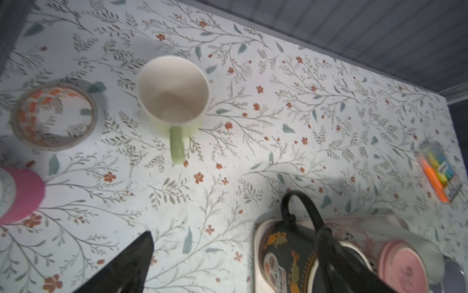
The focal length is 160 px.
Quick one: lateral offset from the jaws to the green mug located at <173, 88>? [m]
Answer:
0.088 metres left.
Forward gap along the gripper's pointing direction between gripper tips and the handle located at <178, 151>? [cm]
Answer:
About 10.5 centimetres along the axis.
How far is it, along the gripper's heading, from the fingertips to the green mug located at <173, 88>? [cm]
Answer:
19.6 centimetres more.
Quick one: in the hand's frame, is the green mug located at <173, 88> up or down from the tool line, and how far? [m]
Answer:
Shift 0.051 metres up.
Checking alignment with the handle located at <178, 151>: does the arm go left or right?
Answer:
left
